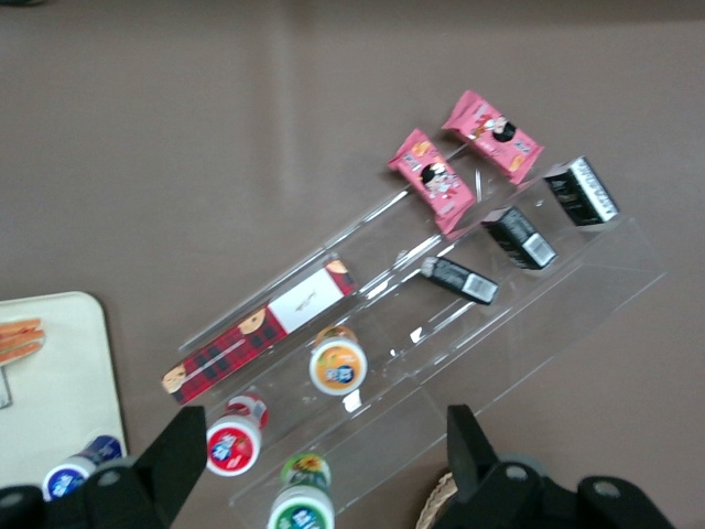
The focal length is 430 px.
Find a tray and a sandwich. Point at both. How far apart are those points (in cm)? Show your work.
Tray: at (62, 376), depth ≈ 56.1 cm
Sandwich: at (20, 339), depth ≈ 54.3 cm
Gap across the image ≈ 6.7 cm
Depth gap = 56.1 - 54.3 = 1.8 cm
Straight-line distance = sqrt(gap across the image^2 + depth gap^2) = sqrt(6.7^2 + 1.8^2) = 6.9 cm
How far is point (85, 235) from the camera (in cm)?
56.0
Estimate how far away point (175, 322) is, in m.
0.57
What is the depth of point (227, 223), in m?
0.57
